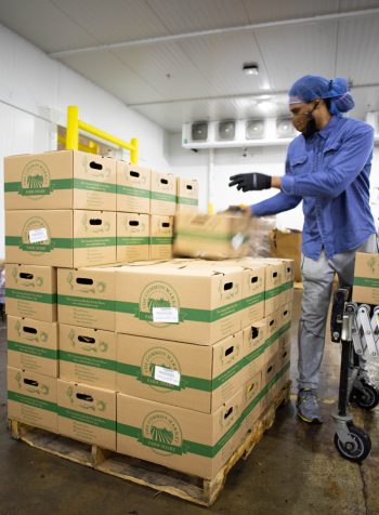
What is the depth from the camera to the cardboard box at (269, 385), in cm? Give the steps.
Opposite edges: (277, 354), (263, 409)
Real size across the line of sight ≈ 30.1 cm
Apparent size = √((277 - 263)² + (409 - 354)²) = 57 px
Focal length ≈ 390 px
Depth = focal length × real size / apparent size = 390 × 30.1 / 57 = 205.9 cm
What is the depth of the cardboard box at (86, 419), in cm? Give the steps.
Opposite edges: (59, 380), (116, 449)
Real size across the line of sight ≈ 38.5 cm
Apparent size = √((116 - 59)² + (449 - 380)²) = 89 px
Depth = focal length × real size / apparent size = 390 × 38.5 / 89 = 168.7 cm
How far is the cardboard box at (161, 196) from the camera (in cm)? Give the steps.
Opposite edges: (164, 172), (163, 215)
Real size across the line of sight ≈ 25.0 cm
Apparent size = √((164 - 163)² + (215 - 172)²) = 43 px
Depth = focal length × real size / apparent size = 390 × 25.0 / 43 = 226.7 cm
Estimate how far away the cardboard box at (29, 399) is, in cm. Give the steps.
Opposite edges: (8, 366), (57, 432)
Real size across the line of sight ≈ 38.7 cm
Apparent size = √((57 - 8)² + (432 - 366)²) = 82 px
Depth = focal length × real size / apparent size = 390 × 38.7 / 82 = 184.1 cm
